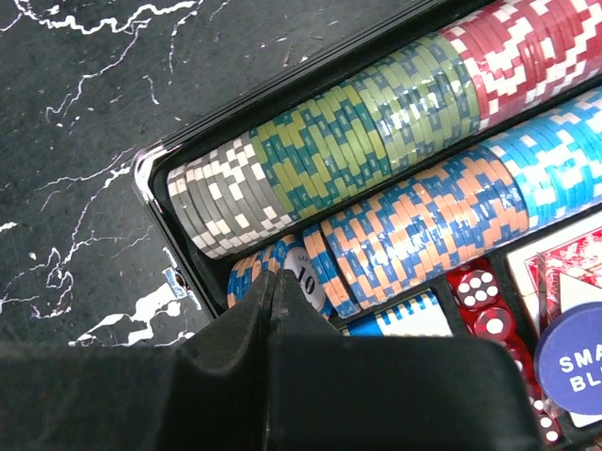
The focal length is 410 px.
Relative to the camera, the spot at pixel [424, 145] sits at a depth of 5.6 inches.
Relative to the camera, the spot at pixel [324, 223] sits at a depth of 6.2 inches.
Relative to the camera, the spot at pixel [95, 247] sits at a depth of 7.7 inches.
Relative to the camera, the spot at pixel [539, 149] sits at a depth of 5.5 inches.
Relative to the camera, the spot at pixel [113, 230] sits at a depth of 7.6 inches.
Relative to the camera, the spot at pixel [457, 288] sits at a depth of 6.6 inches.
